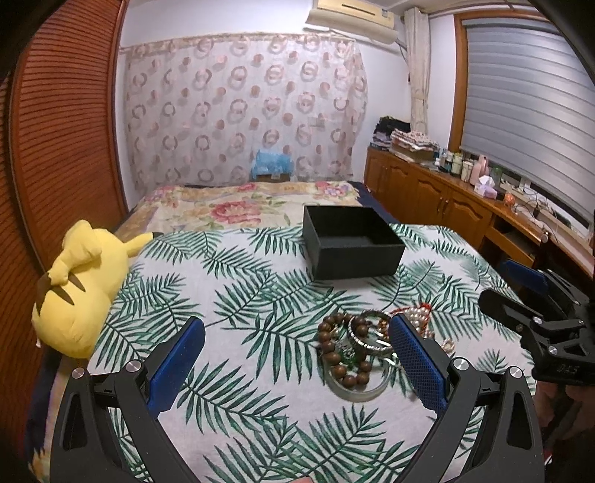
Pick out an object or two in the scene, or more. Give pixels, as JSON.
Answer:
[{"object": "yellow plush toy", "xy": [78, 290]}]

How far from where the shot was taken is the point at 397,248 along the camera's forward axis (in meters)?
0.30

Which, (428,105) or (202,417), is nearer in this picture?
(202,417)

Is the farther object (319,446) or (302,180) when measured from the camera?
(302,180)

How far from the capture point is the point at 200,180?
6.423ft

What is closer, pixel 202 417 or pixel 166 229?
pixel 202 417

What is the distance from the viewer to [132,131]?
1.49 meters

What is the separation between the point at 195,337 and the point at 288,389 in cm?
13.1

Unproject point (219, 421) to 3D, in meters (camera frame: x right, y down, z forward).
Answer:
(-0.068, 0.148, 0.152)

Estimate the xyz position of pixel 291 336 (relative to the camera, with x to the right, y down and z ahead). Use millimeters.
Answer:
(-6, 91, 238)

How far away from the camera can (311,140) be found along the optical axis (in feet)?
6.52

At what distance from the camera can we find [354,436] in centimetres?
14.8

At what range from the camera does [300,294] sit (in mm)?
291

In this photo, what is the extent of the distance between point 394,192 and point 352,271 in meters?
1.82

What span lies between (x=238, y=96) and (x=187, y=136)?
584 mm

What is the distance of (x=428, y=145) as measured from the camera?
148.2 centimetres

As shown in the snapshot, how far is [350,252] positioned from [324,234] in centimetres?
12.4

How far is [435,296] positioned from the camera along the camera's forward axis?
0.969 feet
